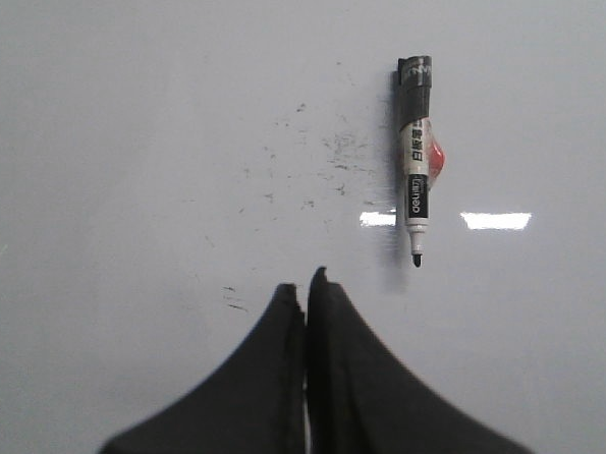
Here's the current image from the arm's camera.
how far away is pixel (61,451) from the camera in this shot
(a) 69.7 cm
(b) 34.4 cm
b

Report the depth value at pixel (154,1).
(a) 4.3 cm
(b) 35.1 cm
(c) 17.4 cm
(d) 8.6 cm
b

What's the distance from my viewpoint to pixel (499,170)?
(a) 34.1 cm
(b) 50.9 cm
a

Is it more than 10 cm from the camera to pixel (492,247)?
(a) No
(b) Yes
b

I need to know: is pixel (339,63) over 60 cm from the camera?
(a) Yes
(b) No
b

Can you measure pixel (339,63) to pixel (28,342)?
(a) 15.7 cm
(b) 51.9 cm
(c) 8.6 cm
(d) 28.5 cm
d

